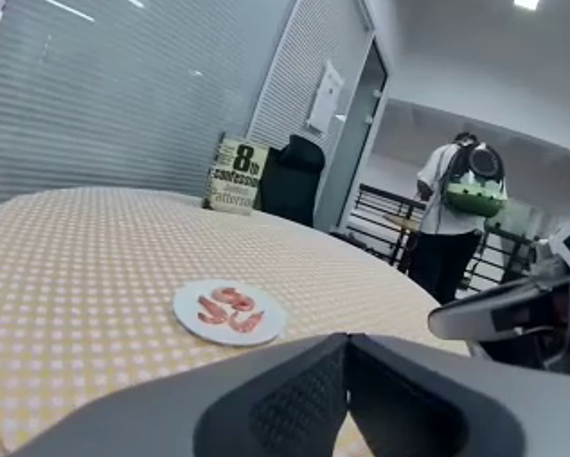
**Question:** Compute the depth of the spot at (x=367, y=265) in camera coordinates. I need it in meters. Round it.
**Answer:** 0.76m

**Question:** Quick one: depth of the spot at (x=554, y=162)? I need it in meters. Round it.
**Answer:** 2.33m

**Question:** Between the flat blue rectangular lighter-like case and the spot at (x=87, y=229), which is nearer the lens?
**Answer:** Not found

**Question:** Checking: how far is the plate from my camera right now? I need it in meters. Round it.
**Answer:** 0.37m

